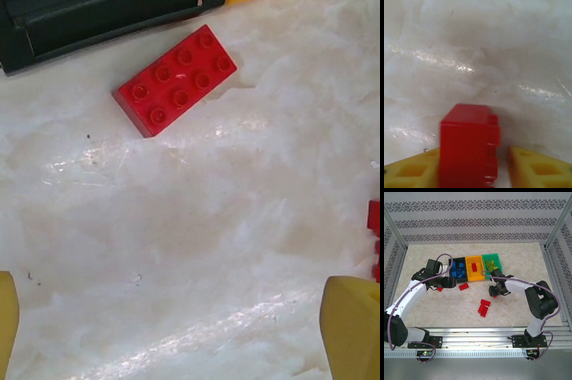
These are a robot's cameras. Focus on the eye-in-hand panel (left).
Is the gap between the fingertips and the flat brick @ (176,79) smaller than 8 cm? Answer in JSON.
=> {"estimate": false}
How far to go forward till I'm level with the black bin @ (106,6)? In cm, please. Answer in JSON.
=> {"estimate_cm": 14.5}
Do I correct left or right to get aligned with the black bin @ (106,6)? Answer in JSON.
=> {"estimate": "left"}
